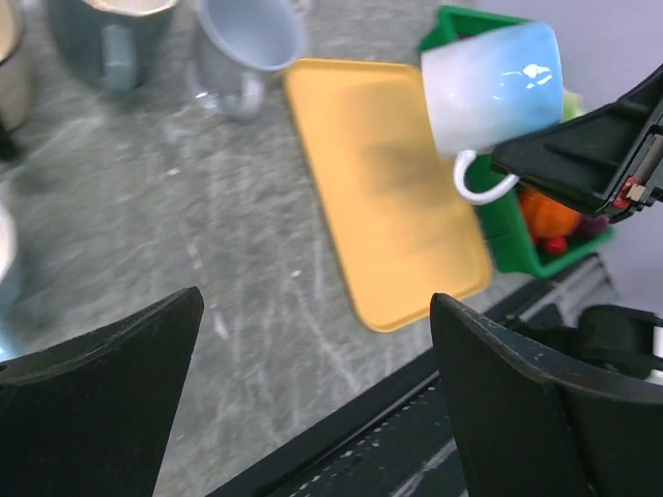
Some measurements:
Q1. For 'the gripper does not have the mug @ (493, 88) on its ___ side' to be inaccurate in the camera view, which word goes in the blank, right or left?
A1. right

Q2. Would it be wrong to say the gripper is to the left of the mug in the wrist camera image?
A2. no

